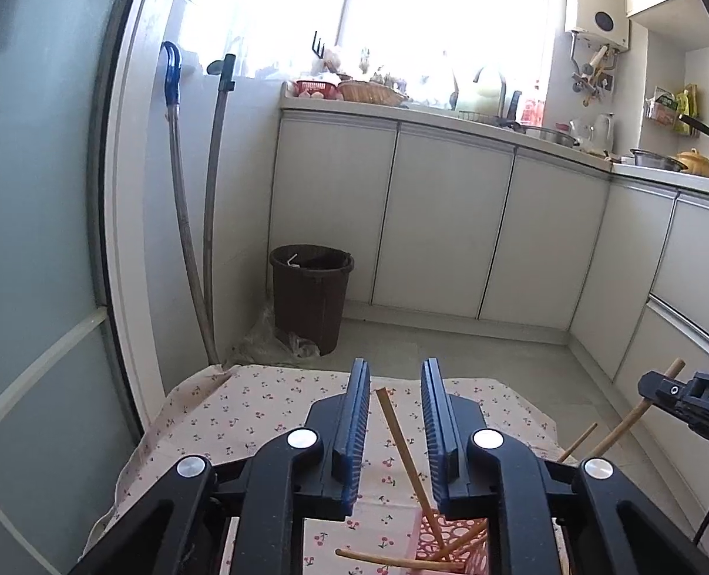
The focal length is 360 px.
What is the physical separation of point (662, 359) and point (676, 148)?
113.3 centimetres

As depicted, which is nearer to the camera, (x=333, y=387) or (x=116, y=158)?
(x=116, y=158)

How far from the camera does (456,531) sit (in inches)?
10.54

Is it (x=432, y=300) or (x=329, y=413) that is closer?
(x=329, y=413)

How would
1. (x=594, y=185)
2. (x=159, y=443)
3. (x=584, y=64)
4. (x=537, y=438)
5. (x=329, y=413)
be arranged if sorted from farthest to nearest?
(x=584, y=64) > (x=594, y=185) > (x=537, y=438) > (x=159, y=443) > (x=329, y=413)

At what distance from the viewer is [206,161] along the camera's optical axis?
721 millimetres

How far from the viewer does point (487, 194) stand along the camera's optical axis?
111.8 cm

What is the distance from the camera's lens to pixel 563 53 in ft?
4.241

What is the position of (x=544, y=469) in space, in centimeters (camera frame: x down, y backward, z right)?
(4.1, -6.5, 4.1)

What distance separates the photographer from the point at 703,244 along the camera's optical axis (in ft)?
1.886

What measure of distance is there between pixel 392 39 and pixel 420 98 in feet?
1.234

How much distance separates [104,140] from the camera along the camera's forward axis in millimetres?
279

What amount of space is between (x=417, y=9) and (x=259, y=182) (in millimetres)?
1303

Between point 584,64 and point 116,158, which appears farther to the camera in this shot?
point 584,64

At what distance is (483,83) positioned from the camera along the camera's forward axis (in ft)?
4.148

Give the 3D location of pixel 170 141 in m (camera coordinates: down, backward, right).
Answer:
(-0.230, -0.497, -0.303)

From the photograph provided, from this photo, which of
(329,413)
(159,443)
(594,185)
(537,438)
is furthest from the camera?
(594,185)

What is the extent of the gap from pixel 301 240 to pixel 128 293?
0.895 metres

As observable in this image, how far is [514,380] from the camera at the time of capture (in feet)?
3.522

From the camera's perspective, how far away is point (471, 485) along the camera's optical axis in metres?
0.067

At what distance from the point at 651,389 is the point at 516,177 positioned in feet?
3.525

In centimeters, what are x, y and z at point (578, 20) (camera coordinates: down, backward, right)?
(-127.5, -110.4, 100.9)

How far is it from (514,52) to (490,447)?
199.5 centimetres
